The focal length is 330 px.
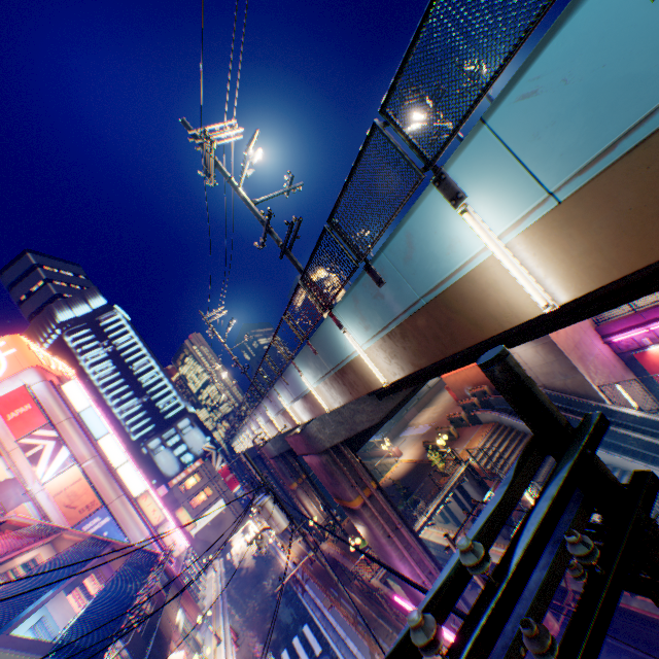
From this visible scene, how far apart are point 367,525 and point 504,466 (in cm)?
1066

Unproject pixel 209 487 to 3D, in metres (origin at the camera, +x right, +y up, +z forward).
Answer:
(-20.15, -26.55, 55.34)

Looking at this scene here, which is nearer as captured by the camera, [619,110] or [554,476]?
[554,476]

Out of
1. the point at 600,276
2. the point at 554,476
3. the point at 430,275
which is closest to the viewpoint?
the point at 554,476

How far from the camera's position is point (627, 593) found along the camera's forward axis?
1538cm

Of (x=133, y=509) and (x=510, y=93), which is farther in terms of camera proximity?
(x=133, y=509)

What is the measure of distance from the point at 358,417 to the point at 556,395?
16.7 meters

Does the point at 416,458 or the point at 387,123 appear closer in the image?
the point at 387,123

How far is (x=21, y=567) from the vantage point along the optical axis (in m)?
21.3

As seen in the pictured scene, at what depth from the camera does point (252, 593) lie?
2817cm

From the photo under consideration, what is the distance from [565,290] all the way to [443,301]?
197 centimetres

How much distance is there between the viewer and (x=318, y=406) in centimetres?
1427

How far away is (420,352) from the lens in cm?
730

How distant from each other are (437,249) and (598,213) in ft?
7.18

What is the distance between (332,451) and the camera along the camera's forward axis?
1588 cm

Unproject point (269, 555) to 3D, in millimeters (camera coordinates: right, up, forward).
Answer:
(-6107, -22915, 33406)

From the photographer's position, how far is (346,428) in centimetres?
1622

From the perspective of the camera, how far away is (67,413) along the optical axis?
3195cm

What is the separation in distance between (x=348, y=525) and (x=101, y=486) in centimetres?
2306

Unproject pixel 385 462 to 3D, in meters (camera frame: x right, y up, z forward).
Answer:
(5.71, -13.57, 33.53)

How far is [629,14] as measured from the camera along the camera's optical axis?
282 centimetres

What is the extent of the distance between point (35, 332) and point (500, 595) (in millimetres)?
105579

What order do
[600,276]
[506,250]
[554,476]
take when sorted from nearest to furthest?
[554,476] → [600,276] → [506,250]
